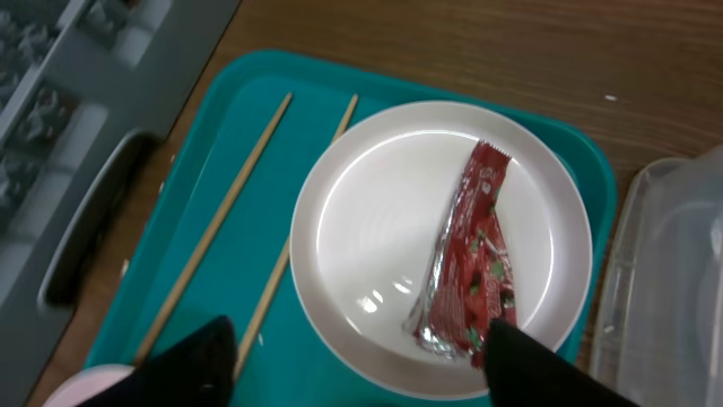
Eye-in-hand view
(1) If a printed copy of the photo were rotated by 180 degrees twice, where would the chopstick @ column 227, row 204 be, right or left?
Solution: Left.
(2) Suppose the chopstick @ column 227, row 204 moved straight down the image without any sideways drift. Would it end up in the left half of the frame?
Solution: Yes.
